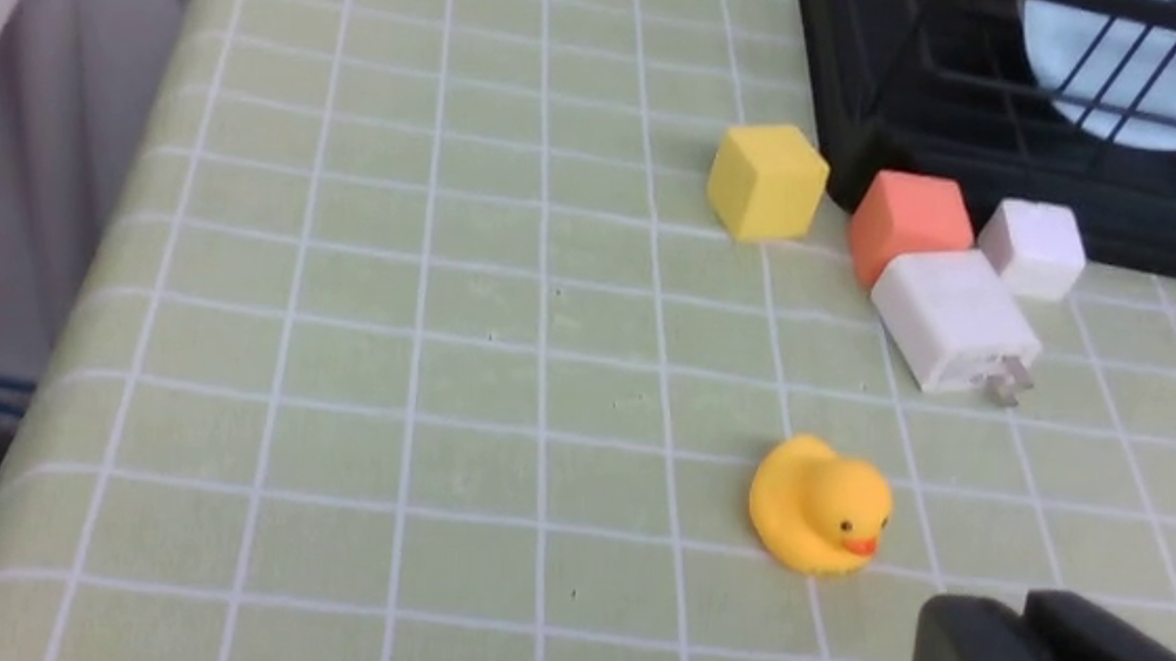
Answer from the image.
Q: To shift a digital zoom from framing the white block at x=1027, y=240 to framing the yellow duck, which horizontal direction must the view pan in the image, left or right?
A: Left
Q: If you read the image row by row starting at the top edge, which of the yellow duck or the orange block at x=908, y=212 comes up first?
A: The orange block
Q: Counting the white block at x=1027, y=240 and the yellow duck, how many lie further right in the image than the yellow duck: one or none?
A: One
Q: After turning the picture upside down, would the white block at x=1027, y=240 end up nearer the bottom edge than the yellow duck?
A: Yes
